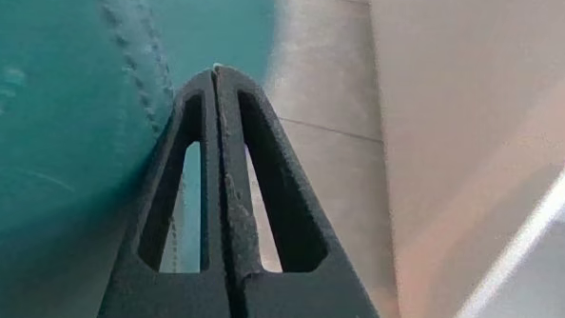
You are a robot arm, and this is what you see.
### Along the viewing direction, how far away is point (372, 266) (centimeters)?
I'd estimate 101.1 centimeters.

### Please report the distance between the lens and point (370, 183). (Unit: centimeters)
I'd say 112.9 centimeters.

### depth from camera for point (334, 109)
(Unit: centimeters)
119.8 centimeters from the camera.

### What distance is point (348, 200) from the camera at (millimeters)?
Looks like 1098 millimeters.

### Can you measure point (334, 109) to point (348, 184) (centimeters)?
Looks like 15.9 centimeters.

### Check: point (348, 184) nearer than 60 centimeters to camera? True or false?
False.

